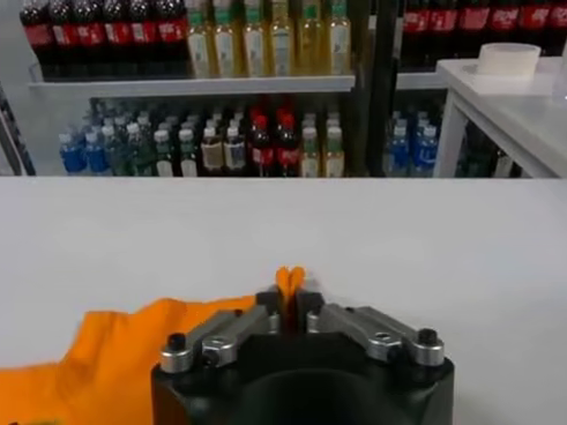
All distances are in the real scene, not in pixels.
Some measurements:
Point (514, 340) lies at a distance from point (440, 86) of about 0.915 m.
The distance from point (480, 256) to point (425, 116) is 0.987 m.
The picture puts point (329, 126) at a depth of 1.109 m.
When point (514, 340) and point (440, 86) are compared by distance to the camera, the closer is point (514, 340).
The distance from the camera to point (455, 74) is 0.710 m.
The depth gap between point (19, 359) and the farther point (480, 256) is 0.058 m.
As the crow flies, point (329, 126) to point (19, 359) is 1.010 m.
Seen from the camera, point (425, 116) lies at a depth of 1.137 m.
